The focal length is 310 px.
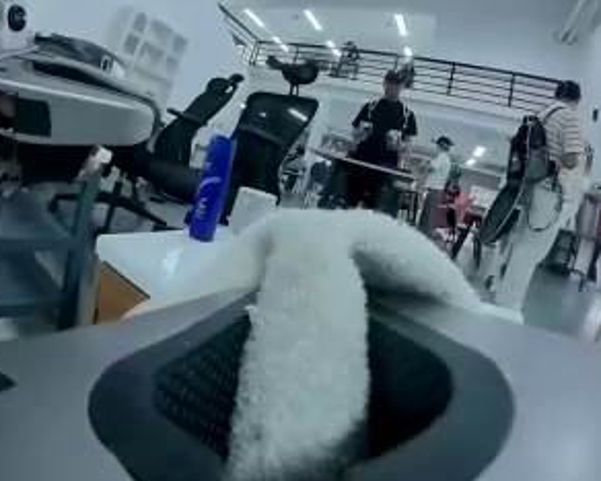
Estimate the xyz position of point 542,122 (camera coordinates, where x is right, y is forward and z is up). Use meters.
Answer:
(1.540, 1.564, 0.631)

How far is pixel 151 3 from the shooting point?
2.944 m

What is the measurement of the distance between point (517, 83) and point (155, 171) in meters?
6.722

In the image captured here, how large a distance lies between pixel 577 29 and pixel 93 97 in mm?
7585

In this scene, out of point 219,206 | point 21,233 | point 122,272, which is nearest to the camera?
point 122,272

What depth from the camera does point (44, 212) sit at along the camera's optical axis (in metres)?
1.198

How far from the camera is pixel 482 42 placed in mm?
5092

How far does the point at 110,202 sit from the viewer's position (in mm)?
1707

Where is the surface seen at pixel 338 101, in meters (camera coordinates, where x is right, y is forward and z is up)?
(0.850, 6.245, 2.971)

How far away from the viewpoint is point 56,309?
1.124 metres

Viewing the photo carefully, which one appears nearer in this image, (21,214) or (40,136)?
(40,136)

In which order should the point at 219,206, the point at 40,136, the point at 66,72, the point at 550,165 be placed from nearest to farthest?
the point at 40,136 < the point at 66,72 < the point at 219,206 < the point at 550,165

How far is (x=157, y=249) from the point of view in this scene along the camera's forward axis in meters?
0.460

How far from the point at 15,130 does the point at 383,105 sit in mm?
2738

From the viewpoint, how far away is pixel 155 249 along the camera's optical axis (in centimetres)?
45.8

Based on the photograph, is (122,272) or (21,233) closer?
(122,272)

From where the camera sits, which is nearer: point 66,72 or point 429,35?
point 66,72

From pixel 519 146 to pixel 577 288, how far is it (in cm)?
341.2

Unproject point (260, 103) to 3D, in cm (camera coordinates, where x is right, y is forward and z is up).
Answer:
(-25.6, 177.6, 83.0)

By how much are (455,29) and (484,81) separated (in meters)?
1.438

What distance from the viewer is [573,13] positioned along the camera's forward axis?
349.8 cm

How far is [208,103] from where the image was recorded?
1.822 meters

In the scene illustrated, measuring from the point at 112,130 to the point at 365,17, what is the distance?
8.003 meters
